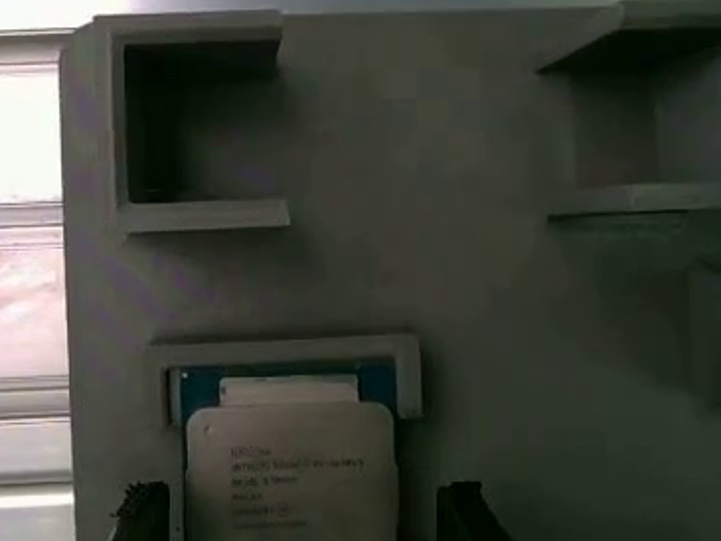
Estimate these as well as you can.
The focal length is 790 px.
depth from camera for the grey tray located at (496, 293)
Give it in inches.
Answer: 7.2 in
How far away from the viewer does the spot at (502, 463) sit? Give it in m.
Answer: 0.185 m
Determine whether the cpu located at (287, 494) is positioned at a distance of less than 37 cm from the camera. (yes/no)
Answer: yes
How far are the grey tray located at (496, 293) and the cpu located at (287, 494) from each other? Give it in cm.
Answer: 6.4 cm
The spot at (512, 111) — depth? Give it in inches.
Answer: 7.1 in
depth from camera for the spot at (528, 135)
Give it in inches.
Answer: 7.1 in
